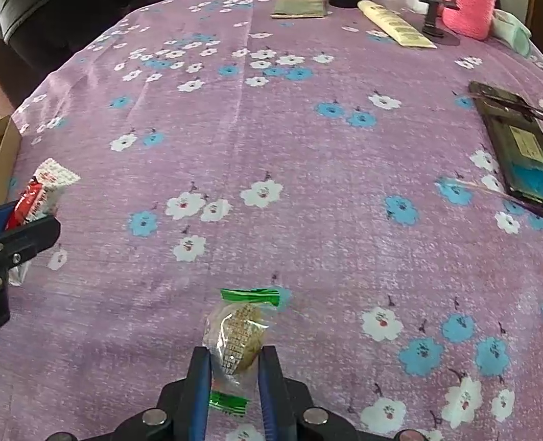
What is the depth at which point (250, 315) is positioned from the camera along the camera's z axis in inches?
4.44

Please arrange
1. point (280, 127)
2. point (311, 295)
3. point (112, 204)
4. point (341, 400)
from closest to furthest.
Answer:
point (341, 400), point (311, 295), point (112, 204), point (280, 127)

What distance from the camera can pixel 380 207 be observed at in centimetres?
18.1

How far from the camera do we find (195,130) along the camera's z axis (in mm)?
246

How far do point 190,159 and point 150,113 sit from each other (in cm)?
9.5

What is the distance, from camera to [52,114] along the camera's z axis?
33.0 cm

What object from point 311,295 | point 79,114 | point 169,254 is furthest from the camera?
point 79,114

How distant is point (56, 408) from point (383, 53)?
0.422 metres

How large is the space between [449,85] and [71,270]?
0.369 m

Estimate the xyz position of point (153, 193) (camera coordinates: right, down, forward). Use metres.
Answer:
(-0.082, -0.020, 0.209)

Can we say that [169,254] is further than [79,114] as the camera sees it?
No

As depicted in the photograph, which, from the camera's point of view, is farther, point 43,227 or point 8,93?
point 8,93

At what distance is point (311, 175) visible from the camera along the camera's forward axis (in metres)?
0.203

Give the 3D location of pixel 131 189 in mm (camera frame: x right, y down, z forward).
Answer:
(-102, -26, 216)

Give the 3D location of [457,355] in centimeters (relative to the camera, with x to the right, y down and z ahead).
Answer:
(9.4, 6.0, 12.4)

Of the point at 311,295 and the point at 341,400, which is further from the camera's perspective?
the point at 311,295

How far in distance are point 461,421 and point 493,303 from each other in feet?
0.216

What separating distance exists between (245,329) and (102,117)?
0.292 metres

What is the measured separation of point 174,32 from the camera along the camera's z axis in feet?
1.370

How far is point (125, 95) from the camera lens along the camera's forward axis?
312 millimetres

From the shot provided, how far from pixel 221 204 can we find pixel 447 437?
182mm

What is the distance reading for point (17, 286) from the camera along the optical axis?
0.174 metres

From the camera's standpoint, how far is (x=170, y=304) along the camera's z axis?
157 mm
